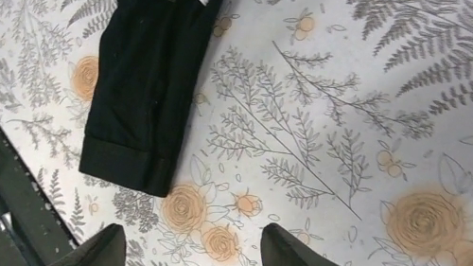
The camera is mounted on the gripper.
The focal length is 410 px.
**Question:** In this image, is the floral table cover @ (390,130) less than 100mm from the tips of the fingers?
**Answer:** nope

